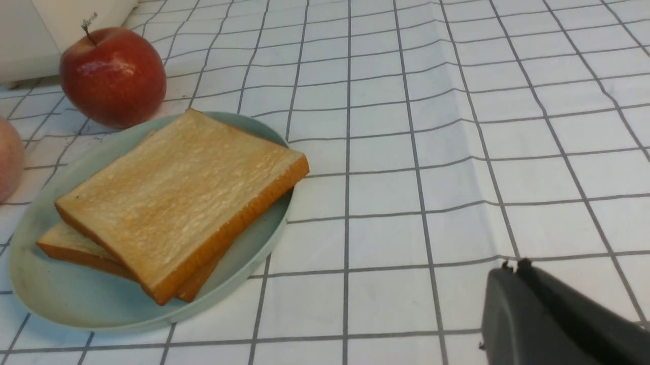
If the peach were pushed directly away from the centre of the photo, which way would it move in the image, right or left?

left

For a narrow frame that holds only half the photo, right or left, which half should go in so the peach is excluded?

right

Was the camera aimed too far left to have the plate at pixel (77, 297) centred?

no

